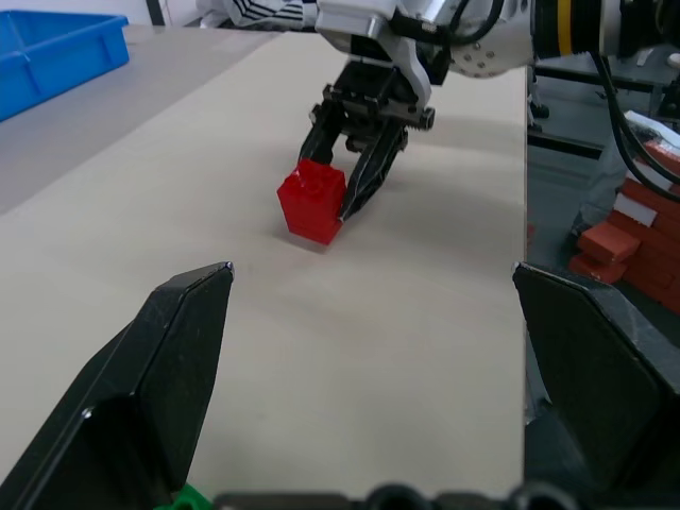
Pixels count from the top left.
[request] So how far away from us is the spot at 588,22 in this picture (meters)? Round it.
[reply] approximately 0.27 meters
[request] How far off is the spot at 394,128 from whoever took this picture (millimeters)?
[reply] approximately 288 millimeters
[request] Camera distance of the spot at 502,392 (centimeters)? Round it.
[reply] approximately 20 centimeters
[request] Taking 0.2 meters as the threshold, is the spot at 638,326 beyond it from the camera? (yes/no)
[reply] no
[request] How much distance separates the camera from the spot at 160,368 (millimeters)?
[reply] approximately 63 millimeters
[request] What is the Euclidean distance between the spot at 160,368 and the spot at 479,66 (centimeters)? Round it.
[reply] approximately 33 centimeters
